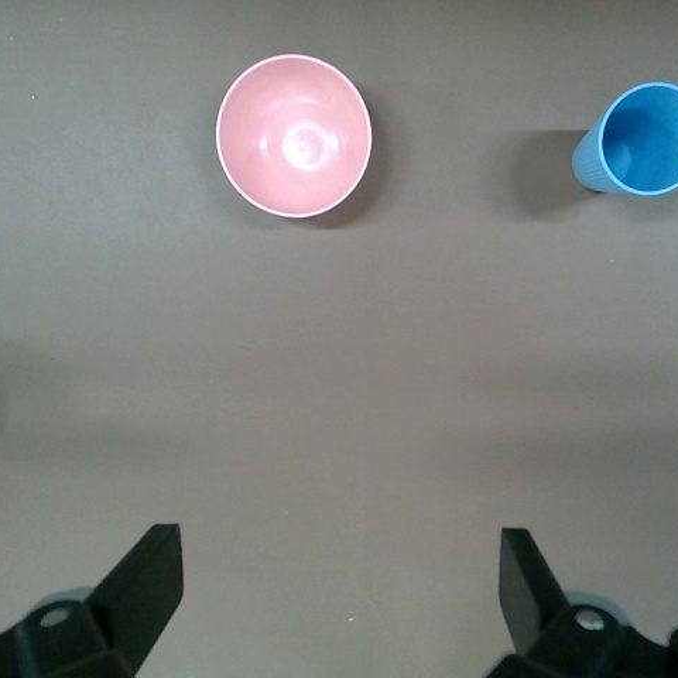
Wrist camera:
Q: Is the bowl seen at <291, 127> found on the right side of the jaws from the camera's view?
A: no
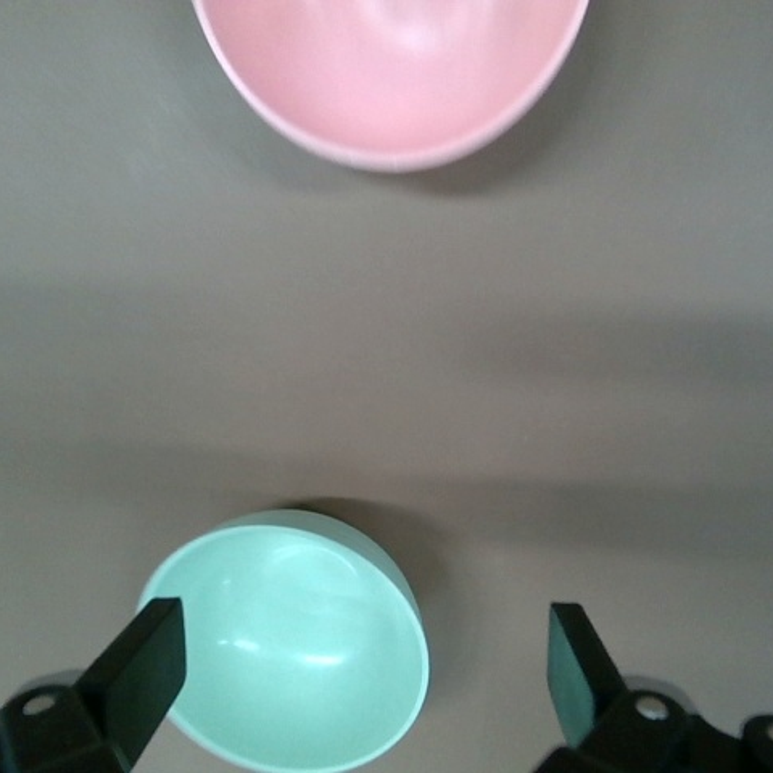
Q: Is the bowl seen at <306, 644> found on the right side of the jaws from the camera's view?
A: no
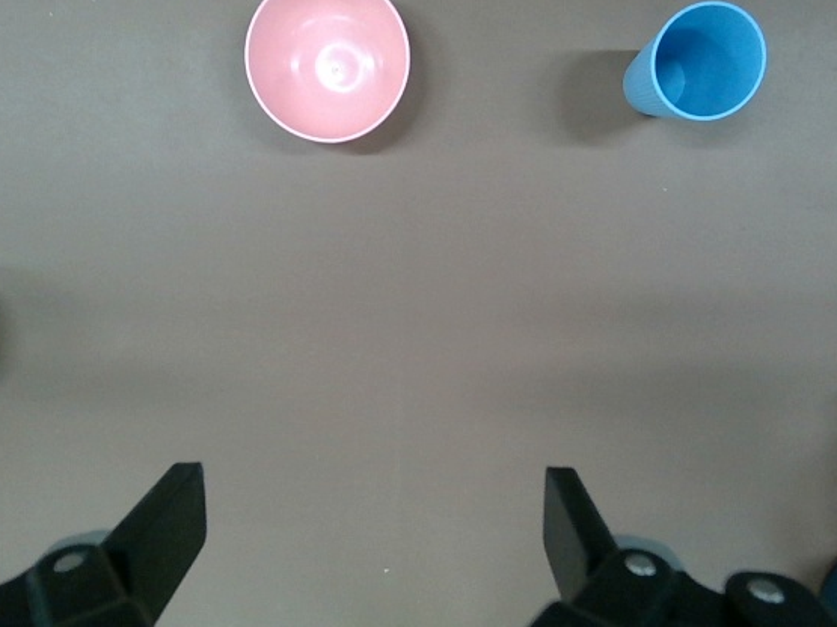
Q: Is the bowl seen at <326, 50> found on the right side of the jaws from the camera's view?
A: no
